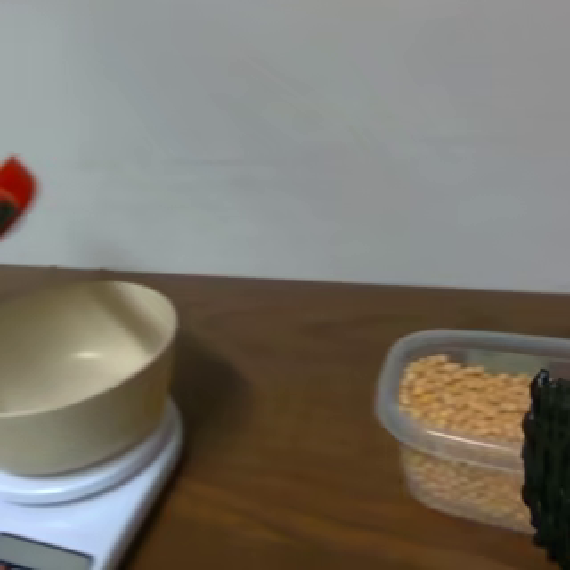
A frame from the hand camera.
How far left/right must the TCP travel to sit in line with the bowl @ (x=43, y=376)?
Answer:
Left: 140 mm
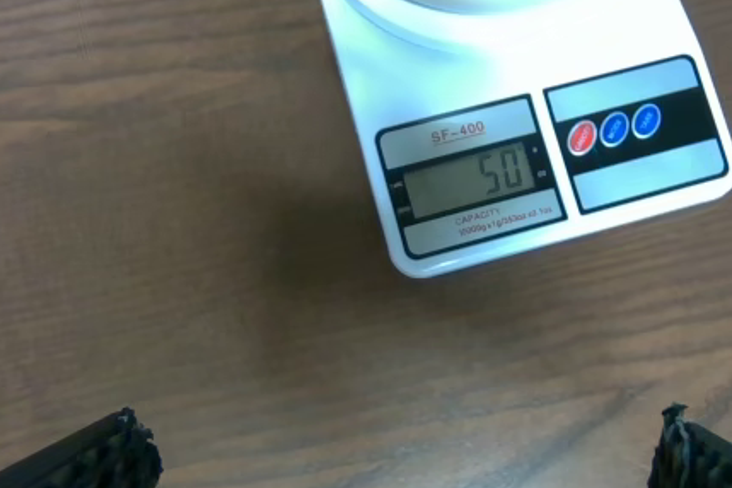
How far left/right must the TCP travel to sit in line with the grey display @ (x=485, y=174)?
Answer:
Right: 32 mm
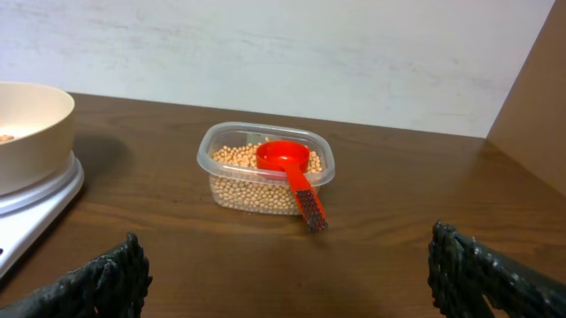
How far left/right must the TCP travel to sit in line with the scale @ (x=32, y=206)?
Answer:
Left: 245 mm
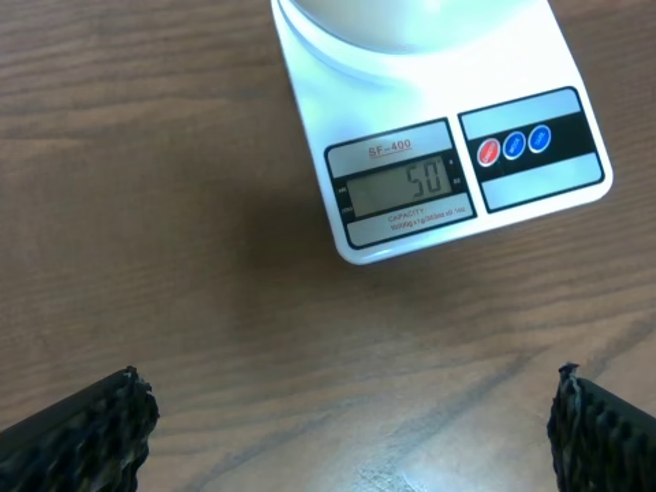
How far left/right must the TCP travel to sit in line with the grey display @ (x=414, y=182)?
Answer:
Right: 30 mm
